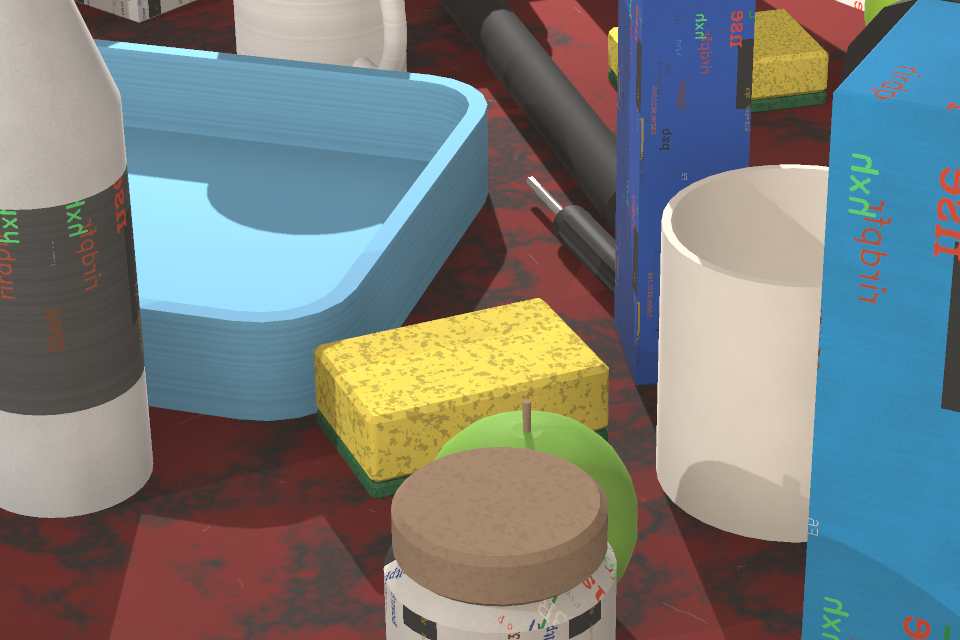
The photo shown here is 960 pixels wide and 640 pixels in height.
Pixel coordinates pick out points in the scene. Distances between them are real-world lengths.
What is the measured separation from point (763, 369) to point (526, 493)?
176 millimetres

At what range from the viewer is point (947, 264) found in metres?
0.640

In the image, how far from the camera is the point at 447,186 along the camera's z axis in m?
0.997

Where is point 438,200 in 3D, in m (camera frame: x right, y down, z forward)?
(-0.016, -0.047, 0.987)

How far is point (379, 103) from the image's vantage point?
1078 millimetres

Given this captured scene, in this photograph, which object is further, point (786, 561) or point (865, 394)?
point (786, 561)

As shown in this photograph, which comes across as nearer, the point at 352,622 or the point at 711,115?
the point at 352,622

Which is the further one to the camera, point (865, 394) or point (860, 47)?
point (860, 47)

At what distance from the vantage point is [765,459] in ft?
2.669

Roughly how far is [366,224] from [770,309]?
0.924 ft

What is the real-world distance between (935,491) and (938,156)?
0.097m

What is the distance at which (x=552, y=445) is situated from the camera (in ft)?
2.502

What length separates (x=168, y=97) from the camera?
1.107 metres

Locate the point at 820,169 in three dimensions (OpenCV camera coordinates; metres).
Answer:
(0.116, -0.051, 0.857)

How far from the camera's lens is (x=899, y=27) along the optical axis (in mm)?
669

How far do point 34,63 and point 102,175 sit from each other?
0.044m

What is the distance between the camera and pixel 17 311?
80.8 cm
